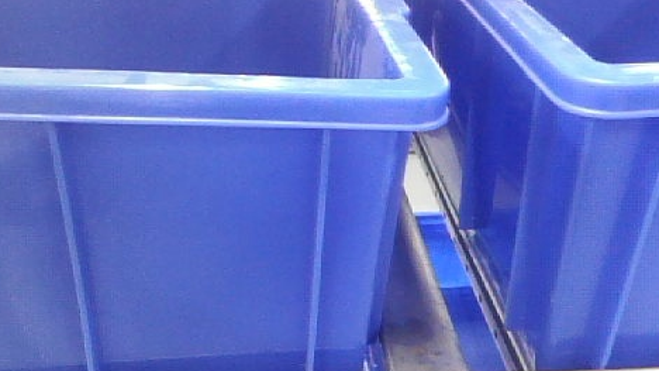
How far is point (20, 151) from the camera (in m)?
0.265
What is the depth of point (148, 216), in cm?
28.6
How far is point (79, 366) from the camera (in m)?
0.327
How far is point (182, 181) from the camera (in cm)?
27.9
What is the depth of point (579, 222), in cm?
30.3
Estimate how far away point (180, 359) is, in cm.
33.0
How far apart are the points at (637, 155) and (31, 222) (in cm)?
24.9
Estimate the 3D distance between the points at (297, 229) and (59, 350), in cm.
12.6
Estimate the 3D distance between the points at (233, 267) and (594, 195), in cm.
15.9
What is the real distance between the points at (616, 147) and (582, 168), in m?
0.015
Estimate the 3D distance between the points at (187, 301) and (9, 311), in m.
0.077
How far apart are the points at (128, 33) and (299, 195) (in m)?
0.349
